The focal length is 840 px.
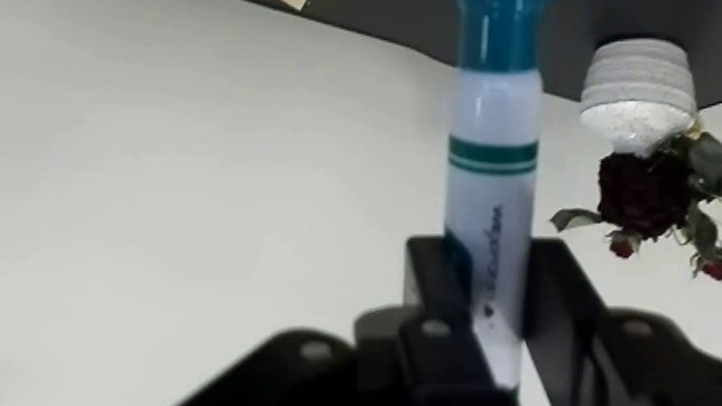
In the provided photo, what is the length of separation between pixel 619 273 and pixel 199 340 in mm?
377

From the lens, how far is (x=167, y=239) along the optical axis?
0.652 m

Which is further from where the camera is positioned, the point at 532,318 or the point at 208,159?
the point at 208,159

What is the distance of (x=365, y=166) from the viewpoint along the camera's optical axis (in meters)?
0.704

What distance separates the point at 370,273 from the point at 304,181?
96 mm

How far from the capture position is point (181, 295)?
2.147 feet

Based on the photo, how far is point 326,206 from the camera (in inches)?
27.27

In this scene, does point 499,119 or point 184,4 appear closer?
point 499,119

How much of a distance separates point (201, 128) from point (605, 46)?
0.310 m

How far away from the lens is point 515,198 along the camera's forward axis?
0.157m

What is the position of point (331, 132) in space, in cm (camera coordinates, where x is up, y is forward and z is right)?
(5.9, 69.4, -2.5)

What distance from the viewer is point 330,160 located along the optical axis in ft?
2.278

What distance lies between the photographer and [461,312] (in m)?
0.136

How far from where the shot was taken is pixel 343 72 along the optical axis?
0.694 meters

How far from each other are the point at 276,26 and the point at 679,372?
593mm

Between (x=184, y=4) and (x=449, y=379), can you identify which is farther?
(x=184, y=4)

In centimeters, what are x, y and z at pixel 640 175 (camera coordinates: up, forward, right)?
(1.9, 57.8, 18.9)

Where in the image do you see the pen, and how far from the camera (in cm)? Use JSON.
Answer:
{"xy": [504, 117], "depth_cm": 15.3}
